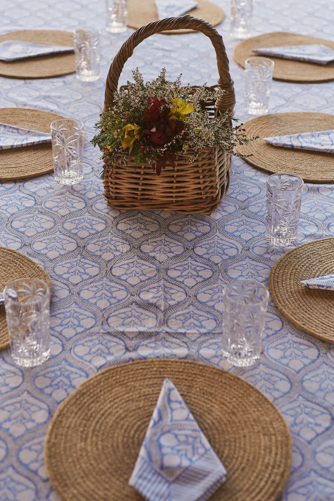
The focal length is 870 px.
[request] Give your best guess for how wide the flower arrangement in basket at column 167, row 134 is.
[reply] I'd put it at 0.32 m.
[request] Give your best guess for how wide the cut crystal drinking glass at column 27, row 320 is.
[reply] I'd put it at 0.07 m.
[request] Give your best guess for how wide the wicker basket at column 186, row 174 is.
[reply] I'd put it at 0.27 m.
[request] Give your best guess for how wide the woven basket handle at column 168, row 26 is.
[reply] I'd put it at 0.23 m.
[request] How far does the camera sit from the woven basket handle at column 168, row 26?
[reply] Close to 1.77 m.
